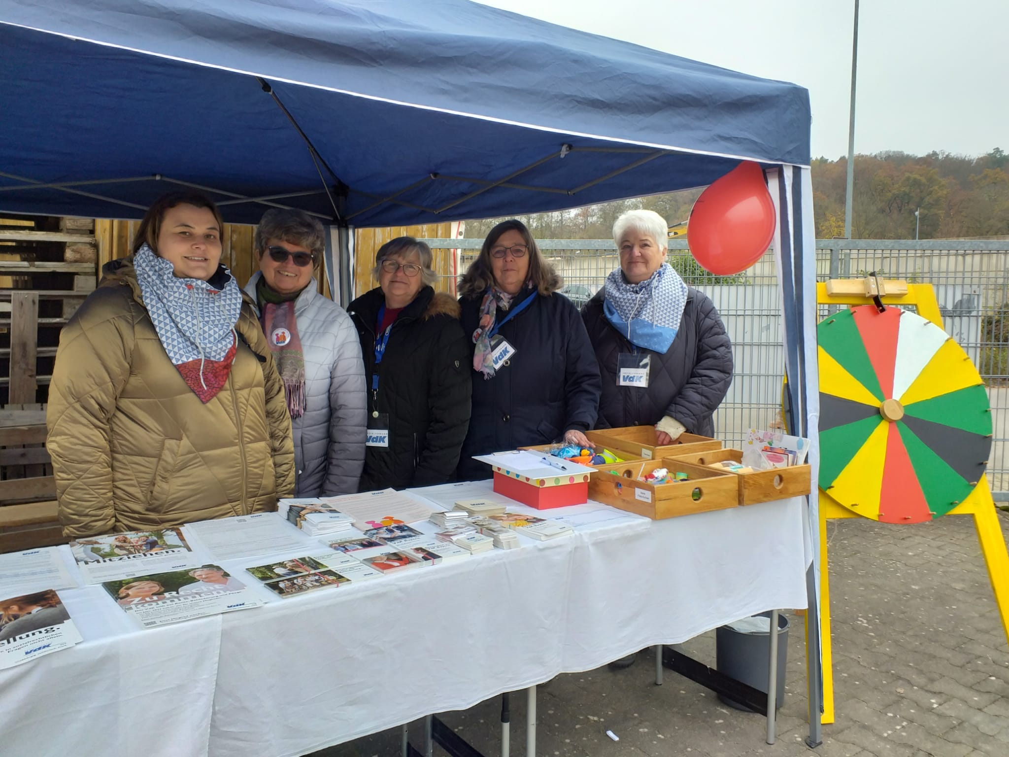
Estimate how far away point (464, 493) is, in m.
2.44
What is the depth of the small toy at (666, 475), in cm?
235.0
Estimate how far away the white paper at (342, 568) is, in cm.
168.5
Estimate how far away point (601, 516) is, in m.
2.16
